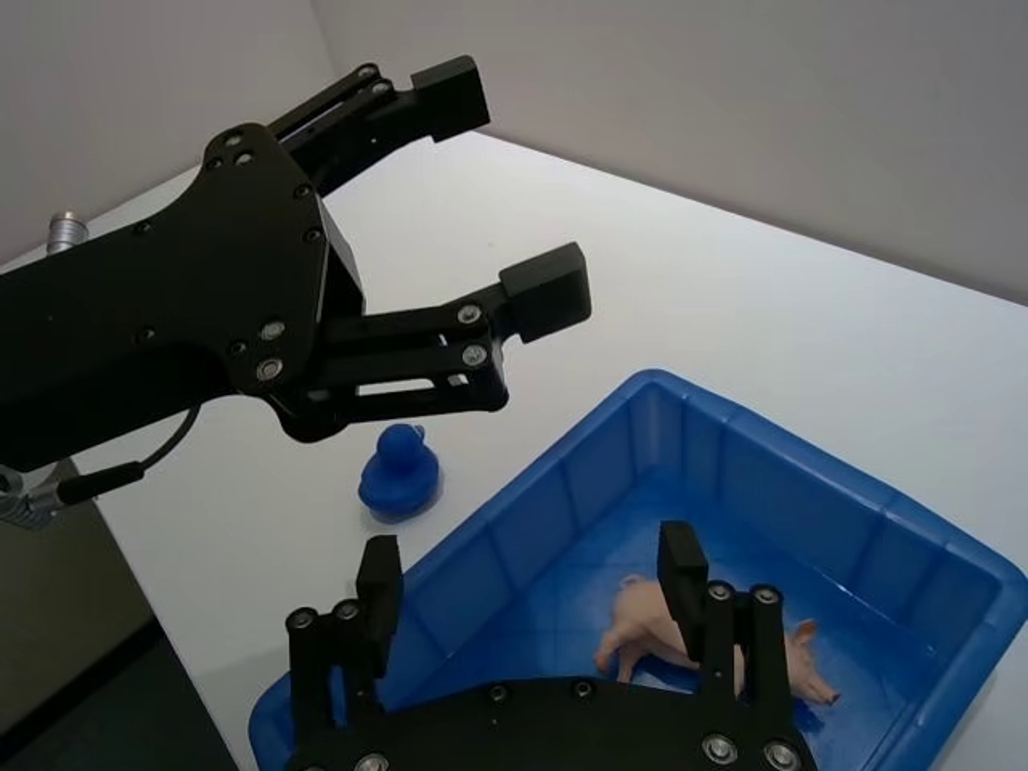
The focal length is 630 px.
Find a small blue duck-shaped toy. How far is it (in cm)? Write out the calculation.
Position in the image: (397, 473)
Edges: (362, 473), (440, 473)
Span in pixels = 440 - 362 = 78 px
True span: about 4.6 cm
Distance = focal length * true span / span in pixels = 630 * 4.6 / 78 = 37.2 cm
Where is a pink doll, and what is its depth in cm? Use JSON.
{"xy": [641, 617], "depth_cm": 28.2}
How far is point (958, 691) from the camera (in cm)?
20.4
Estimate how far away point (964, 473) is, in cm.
32.9
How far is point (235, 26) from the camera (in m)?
0.760
